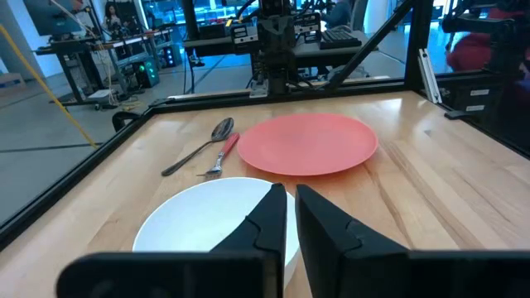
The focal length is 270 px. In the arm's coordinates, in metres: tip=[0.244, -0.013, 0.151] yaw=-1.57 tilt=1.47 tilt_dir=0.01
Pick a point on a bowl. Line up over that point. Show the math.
Bowl: pixel (216, 218)
Going straight down, the gripper lands: below the image
Error right in the image ≈ -0.089 m
Error up in the image ≈ 0.169 m
Image right, in the arm's axes = (cos(yaw), sin(yaw)) = (cos(-1.57), sin(-1.57)) = (0.001, -1.000)
Image up, in the arm's axes = (-sin(yaw), cos(yaw)) = (1.000, 0.001)
Move = error right * image right + error up * image up = -0.089 * (0.001, -1.000) + 0.169 * (1.000, 0.001) = (0.169, 0.089) m
New position = tip + move = (0.244, -0.013) + (0.169, 0.089) = (0.413, 0.076) m
Length of the move = sqrt(0.169^2 + 0.089^2) = 0.191 m
Lined up before moving (within 0.02 m)? 0.191 >= 0.02, so no
